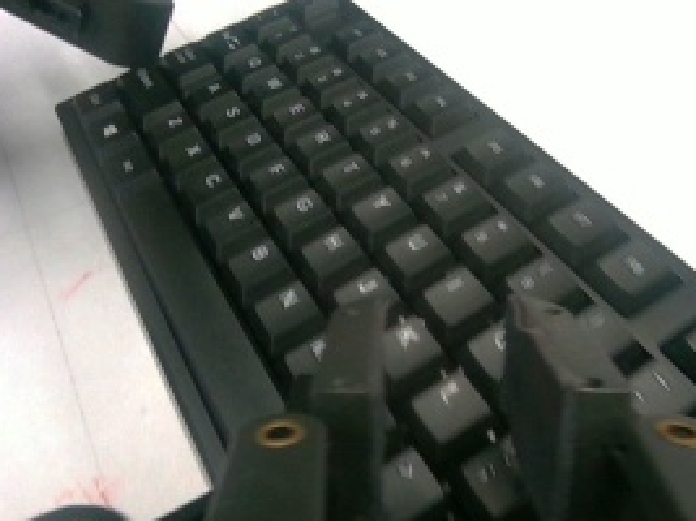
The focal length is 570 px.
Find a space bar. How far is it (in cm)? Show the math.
Position in the image: (235, 386)
Edge pixels: (169, 320), (221, 295)
Size in the image = sqrt((221 - 169)^2 + (320 - 295)^2) = 58 px
Physical size: about 1.5 cm
Distance = focal length * physical size / size in the image = 570 * 1.5 / 58 = 14.7 cm
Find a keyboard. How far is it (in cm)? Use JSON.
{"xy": [308, 181], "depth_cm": 18.0}
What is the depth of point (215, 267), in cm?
16.4
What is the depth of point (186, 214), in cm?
17.8
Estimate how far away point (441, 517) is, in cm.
11.5
